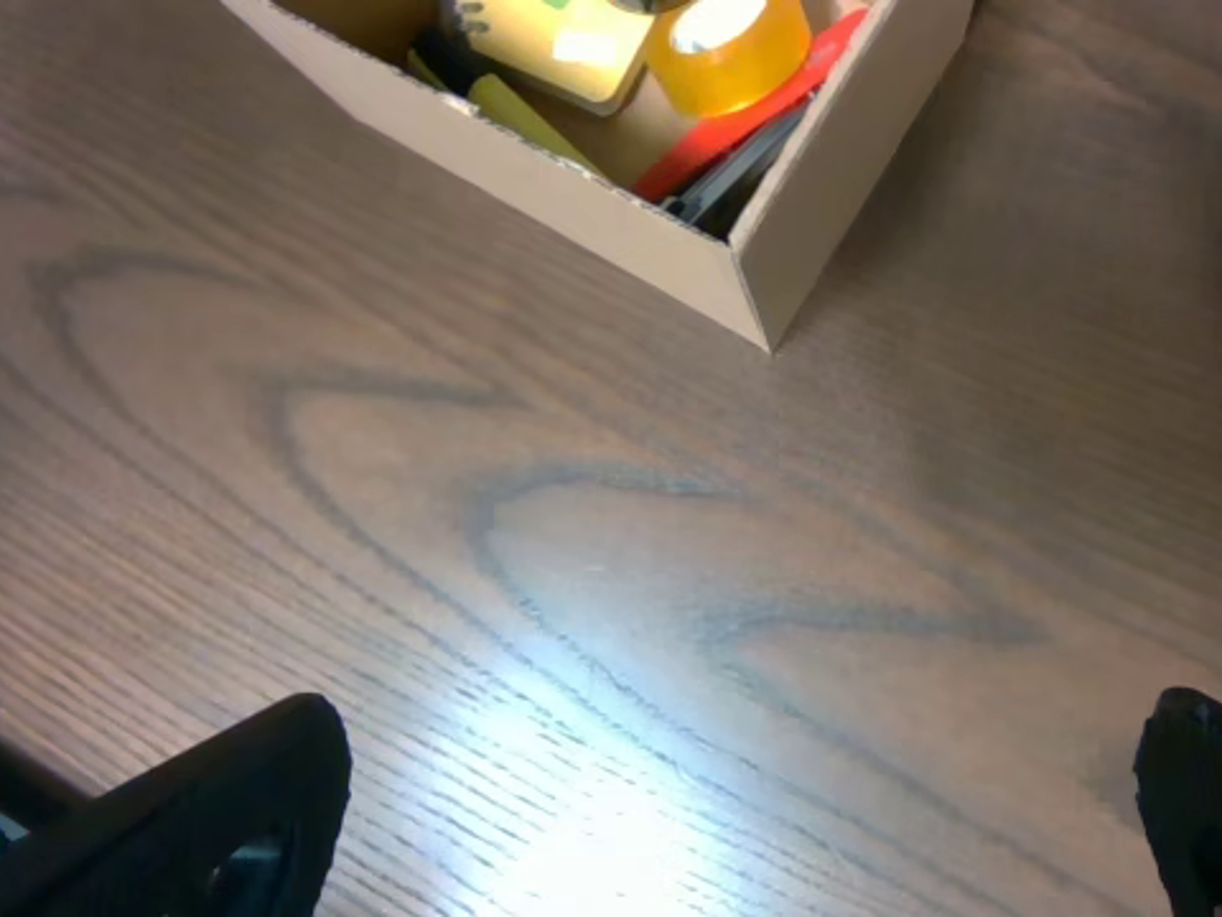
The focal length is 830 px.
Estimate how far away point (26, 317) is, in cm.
33.2
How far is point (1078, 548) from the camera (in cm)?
27.0
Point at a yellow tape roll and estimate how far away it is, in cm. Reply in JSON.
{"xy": [729, 47], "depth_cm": 25.8}
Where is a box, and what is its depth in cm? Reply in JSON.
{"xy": [742, 278], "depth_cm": 20.9}
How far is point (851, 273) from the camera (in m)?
0.290
